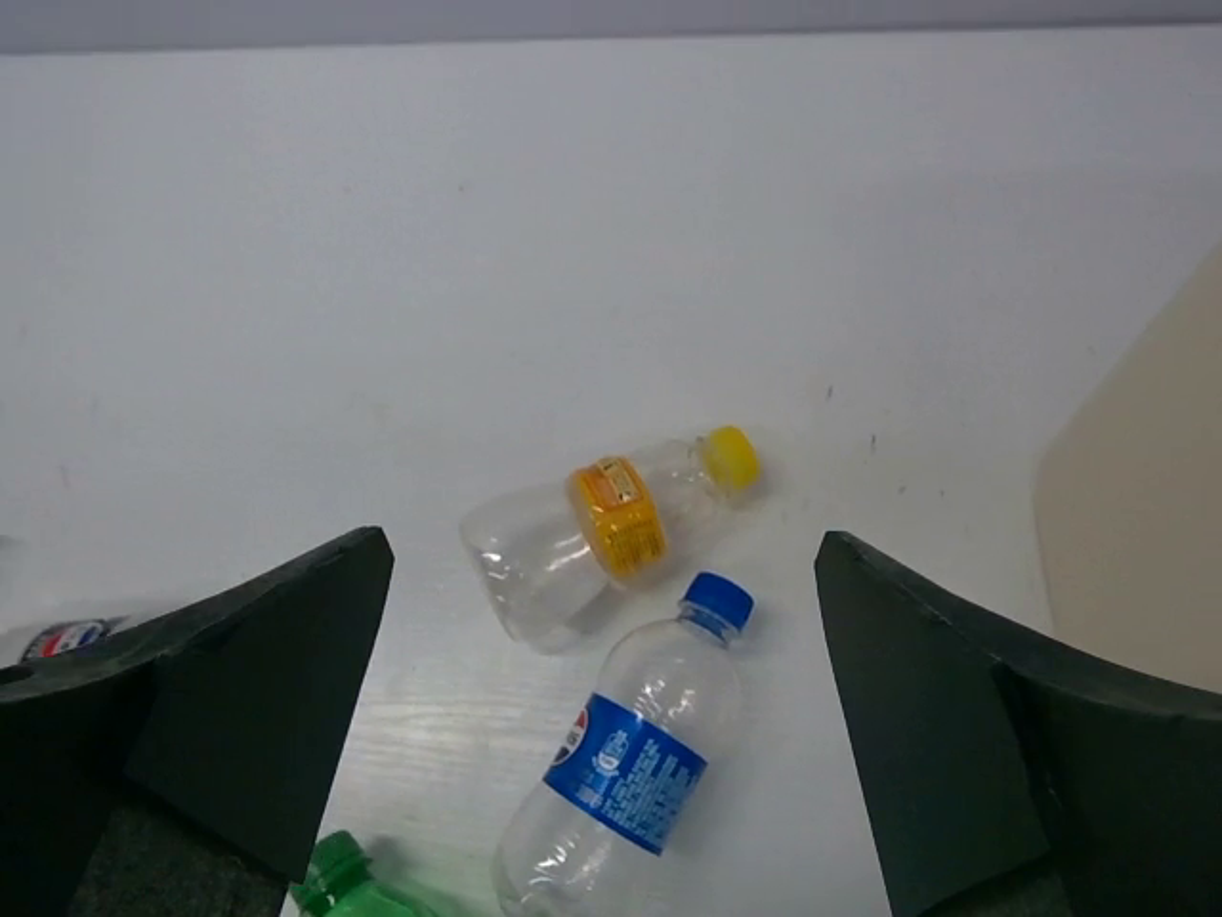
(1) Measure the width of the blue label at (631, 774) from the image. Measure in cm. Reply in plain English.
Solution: In reality, the blue label at (631, 774) is 5.3 cm wide.
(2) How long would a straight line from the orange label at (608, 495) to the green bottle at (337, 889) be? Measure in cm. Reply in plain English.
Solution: The segment joining the orange label at (608, 495) and the green bottle at (337, 889) has a length of 19.4 cm.
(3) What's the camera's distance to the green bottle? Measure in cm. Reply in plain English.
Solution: The distance from the camera to the green bottle is 29.6 cm.
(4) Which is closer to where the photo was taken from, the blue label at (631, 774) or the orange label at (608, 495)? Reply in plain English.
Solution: Between the blue label at (631, 774) and the orange label at (608, 495), the one more in the foreground is the blue label.
